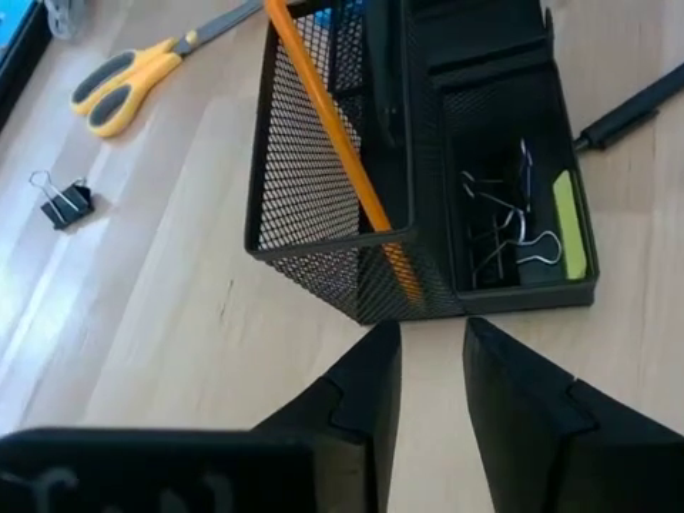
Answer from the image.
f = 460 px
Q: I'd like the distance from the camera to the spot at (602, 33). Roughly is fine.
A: 233 millimetres
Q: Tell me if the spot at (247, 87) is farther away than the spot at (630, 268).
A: yep
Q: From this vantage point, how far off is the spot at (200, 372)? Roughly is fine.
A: 255 millimetres
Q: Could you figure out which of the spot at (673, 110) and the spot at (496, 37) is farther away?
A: the spot at (496, 37)
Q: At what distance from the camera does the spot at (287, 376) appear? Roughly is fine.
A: 233 millimetres
